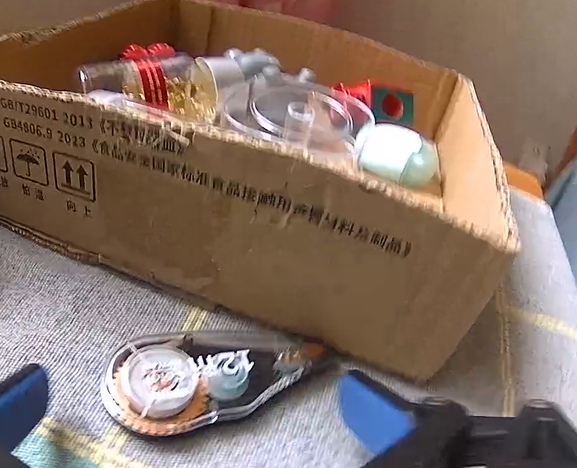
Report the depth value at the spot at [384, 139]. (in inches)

That's 11.4 in.

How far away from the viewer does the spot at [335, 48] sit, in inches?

About 14.1 in from the camera.

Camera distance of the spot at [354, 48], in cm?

About 35.4 cm.

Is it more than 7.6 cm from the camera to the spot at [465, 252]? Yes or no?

yes

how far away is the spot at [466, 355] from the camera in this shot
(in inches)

That's 8.4 in.

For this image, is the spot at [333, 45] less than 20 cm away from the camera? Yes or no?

no

